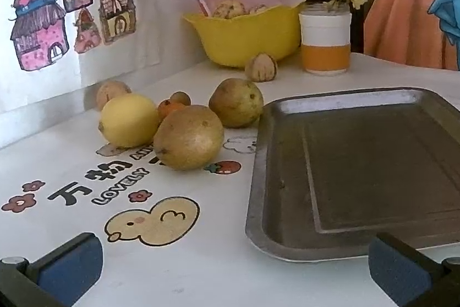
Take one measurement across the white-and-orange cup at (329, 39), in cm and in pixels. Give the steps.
True size ≈ 7.6 cm
Opposite edges: (301, 39), (350, 39)
Size in the image = 350 - 301 = 49 px
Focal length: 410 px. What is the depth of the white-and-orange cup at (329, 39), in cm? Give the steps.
Depth = focal length × true size / size in the image = 410 × 7.6 / 49 = 63.6 cm
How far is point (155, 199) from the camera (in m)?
0.312
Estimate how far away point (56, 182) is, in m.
0.343
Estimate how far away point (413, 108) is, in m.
0.434
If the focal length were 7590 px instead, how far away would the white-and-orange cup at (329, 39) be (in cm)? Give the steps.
Depth = focal length × true size / size in the image = 7590 × 7.6 / 49 = 1177.2 cm
